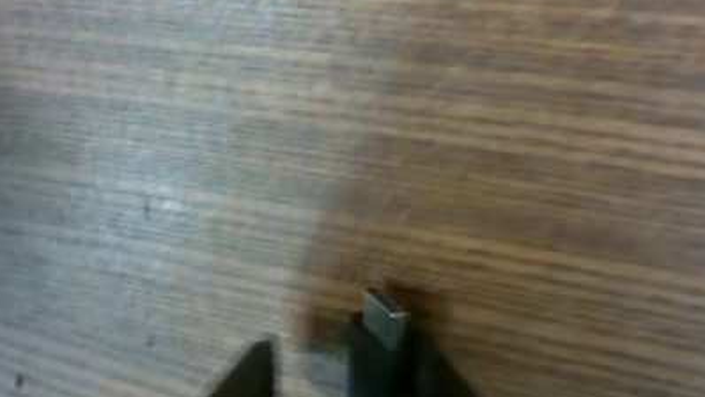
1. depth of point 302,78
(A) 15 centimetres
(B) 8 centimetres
(B) 8 centimetres
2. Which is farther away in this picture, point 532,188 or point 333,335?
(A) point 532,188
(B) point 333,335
(B) point 333,335
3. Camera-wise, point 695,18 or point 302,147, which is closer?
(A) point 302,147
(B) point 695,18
(B) point 695,18
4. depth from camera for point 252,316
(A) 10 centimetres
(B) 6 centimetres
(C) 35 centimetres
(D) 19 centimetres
(A) 10 centimetres
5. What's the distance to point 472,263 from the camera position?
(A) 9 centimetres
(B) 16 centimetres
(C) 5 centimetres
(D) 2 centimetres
(A) 9 centimetres
